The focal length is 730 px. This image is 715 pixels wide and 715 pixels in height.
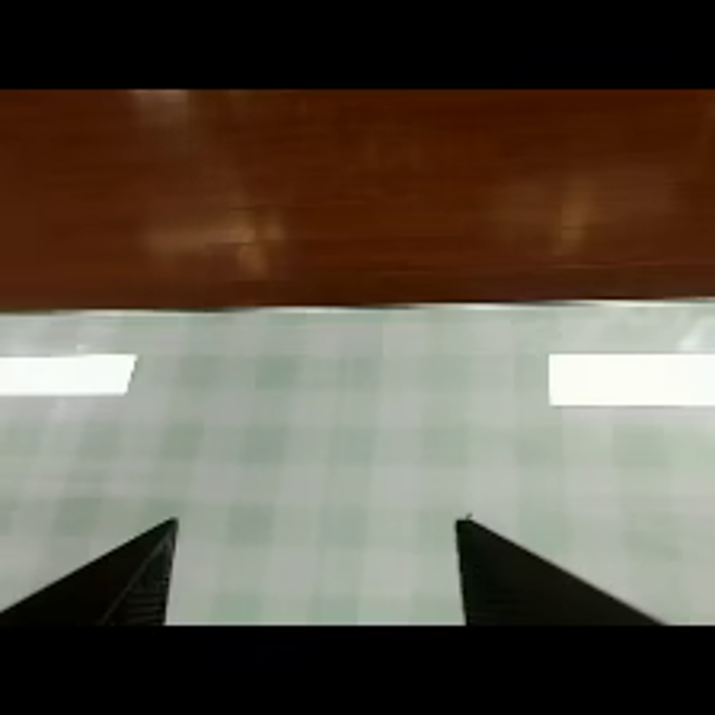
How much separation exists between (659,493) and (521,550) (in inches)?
17.93

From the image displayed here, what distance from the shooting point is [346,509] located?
602mm

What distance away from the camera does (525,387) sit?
639mm

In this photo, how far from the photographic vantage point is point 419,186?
0.626m

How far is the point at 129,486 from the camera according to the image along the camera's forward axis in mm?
645

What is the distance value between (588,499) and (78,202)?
0.519 metres

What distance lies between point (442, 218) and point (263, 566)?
1.115 feet

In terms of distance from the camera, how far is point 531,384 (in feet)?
2.097

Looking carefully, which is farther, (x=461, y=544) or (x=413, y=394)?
(x=413, y=394)

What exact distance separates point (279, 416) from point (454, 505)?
176 mm

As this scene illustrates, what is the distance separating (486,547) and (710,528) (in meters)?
0.456

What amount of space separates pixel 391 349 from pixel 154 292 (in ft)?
0.860

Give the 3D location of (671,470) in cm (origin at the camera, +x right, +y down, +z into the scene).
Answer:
(28.4, 5.8, 57.6)

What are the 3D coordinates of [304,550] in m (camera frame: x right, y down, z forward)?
(-0.005, 0.123, 0.587)

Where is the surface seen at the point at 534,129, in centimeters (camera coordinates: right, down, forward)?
(17.5, -20.9, 57.2)

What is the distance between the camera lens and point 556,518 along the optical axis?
1.877ft

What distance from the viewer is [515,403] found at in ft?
2.074

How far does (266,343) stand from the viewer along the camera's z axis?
710 mm

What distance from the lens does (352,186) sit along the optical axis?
63.4 cm

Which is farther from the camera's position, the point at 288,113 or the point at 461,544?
the point at 288,113
